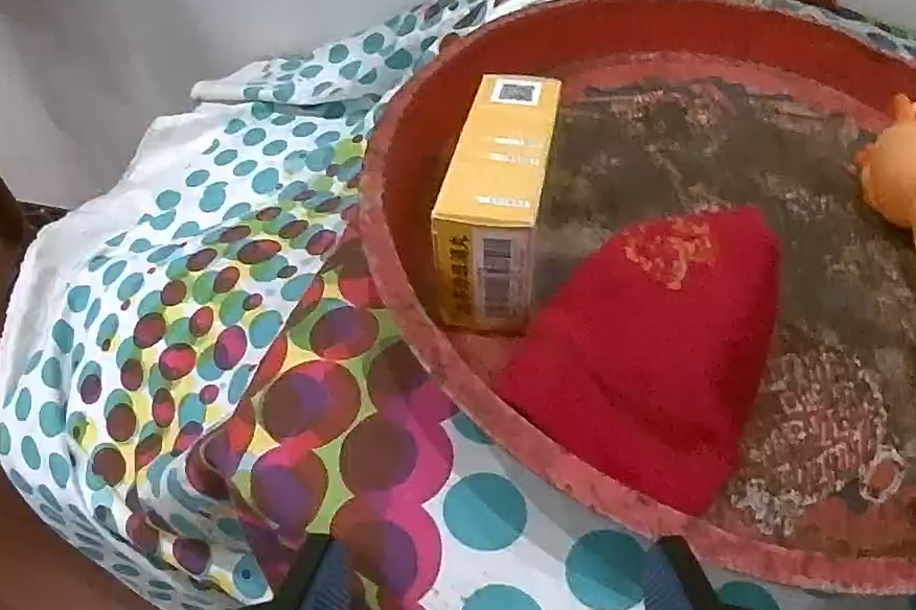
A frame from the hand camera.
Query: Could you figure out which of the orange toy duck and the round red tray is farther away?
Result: orange toy duck
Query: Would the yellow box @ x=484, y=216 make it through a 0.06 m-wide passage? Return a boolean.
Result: true
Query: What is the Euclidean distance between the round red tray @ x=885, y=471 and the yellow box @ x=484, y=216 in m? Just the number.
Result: 0.15
